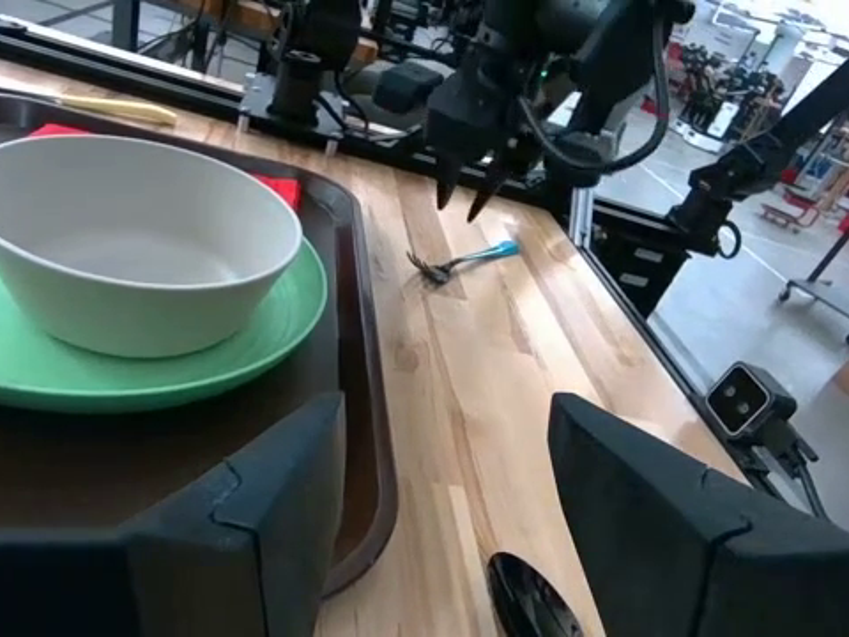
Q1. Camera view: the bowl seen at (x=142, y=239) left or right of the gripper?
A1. left

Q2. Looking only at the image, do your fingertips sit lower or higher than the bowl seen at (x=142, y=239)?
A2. lower

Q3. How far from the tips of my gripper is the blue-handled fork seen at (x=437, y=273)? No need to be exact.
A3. 42 cm

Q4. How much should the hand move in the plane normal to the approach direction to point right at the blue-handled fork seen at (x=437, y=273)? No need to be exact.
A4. 2 cm right, 8 cm down

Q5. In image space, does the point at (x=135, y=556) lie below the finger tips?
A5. yes

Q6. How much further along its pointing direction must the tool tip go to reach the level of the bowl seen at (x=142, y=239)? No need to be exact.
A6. 29 cm

